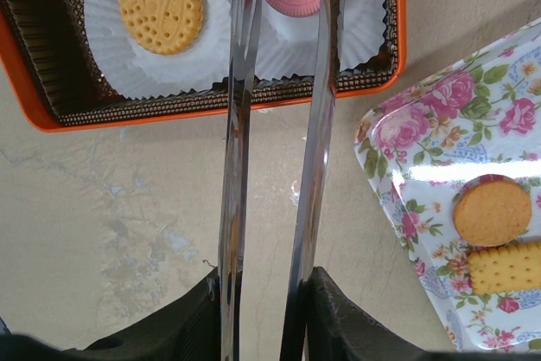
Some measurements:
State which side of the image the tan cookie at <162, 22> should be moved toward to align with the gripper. Right
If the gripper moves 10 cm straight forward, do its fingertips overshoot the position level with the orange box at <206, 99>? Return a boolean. True
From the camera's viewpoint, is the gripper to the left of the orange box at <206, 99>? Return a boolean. False
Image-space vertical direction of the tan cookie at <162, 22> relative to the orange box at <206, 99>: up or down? Up
